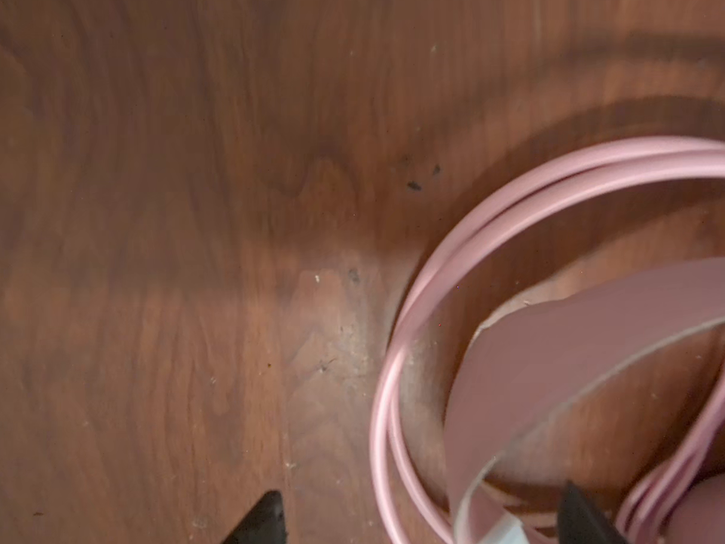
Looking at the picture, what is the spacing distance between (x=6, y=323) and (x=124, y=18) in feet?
0.319

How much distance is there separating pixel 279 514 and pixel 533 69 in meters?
0.127

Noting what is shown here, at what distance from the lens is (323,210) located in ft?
0.433

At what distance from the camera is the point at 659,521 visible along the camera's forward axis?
0.530ft

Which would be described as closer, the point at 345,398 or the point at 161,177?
the point at 161,177

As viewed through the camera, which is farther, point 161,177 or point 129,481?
point 129,481

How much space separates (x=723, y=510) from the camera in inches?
5.62

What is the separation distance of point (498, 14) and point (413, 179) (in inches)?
1.97

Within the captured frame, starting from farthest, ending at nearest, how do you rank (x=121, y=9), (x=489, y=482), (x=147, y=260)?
(x=489, y=482) > (x=147, y=260) > (x=121, y=9)

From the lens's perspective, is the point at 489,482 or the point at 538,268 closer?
the point at 538,268

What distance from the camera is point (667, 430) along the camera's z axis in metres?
0.154

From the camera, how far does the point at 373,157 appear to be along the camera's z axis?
12.6 centimetres

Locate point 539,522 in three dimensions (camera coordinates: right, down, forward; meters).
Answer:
(0.081, 0.106, 0.170)

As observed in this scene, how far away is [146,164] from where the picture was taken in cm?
13.0

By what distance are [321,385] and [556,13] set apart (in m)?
0.136

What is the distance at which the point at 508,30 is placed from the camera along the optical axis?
0.113m

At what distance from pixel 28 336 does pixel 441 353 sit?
0.136 meters

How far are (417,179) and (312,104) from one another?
0.037 meters

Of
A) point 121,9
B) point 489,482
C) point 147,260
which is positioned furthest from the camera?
point 489,482

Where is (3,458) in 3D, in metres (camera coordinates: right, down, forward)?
(-0.126, 0.063, 0.165)

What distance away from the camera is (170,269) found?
140 mm

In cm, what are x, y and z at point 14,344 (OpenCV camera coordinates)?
(-11.1, 2.2, 15.1)

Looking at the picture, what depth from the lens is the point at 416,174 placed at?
127 millimetres
